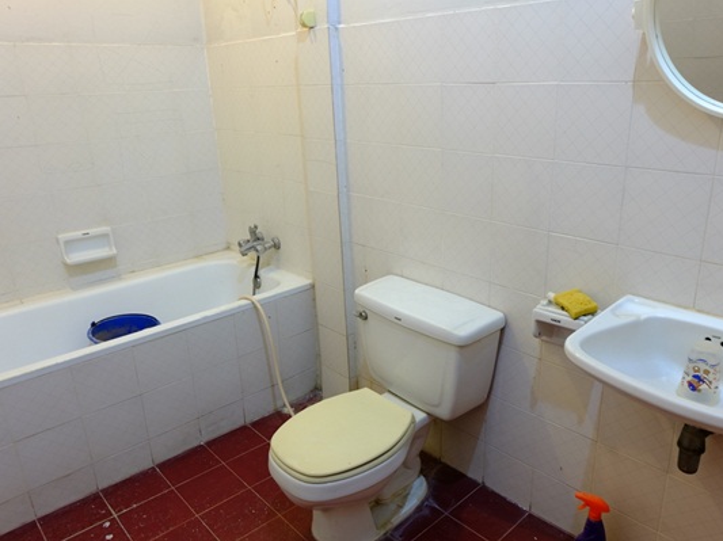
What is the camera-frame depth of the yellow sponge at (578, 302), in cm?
147.1
